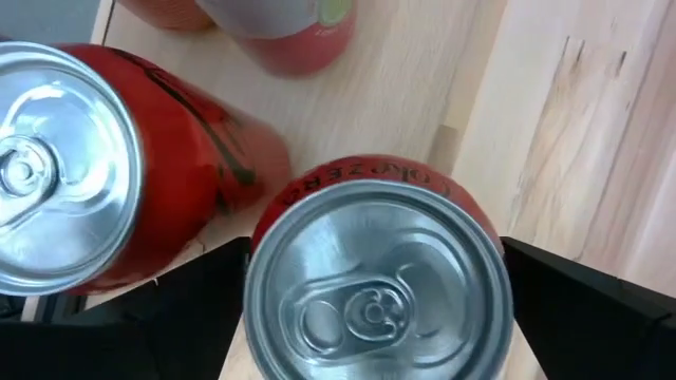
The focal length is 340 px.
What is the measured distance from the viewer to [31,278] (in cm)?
7.9

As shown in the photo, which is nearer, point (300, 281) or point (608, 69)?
point (300, 281)

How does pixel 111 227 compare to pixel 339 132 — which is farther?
pixel 339 132

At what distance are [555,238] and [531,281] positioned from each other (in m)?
0.126

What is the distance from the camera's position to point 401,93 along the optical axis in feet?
0.613

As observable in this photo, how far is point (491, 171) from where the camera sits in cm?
19.0

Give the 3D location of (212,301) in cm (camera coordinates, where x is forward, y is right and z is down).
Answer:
(8.0, -3.0, 2.5)

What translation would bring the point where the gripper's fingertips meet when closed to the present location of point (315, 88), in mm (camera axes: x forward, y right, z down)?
(79, -24, -77)

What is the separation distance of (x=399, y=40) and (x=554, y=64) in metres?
0.086

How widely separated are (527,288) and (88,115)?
4.53 inches

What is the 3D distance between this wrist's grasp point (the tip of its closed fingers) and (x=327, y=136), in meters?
0.097

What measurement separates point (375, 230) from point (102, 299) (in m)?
0.199

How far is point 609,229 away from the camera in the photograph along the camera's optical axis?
0.621ft

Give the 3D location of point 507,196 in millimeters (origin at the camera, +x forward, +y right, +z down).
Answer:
(191, 93, 2)

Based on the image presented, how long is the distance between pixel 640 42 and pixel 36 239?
0.895 feet

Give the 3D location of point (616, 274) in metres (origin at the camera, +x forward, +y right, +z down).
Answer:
(0.191, 0.155, 0.046)

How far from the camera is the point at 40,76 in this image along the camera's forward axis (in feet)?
0.253

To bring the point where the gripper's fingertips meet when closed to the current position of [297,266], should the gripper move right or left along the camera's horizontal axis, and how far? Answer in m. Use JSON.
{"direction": "left", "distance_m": 0.020}

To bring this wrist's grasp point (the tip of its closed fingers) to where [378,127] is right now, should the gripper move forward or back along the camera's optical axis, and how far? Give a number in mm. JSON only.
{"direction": "forward", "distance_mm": 80}

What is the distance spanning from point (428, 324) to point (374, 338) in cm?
1.3

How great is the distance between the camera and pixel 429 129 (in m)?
0.189

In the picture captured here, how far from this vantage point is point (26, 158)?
0.077 m

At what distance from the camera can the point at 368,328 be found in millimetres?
77

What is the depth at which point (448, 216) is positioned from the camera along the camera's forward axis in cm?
7.5

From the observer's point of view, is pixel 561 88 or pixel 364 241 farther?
pixel 561 88
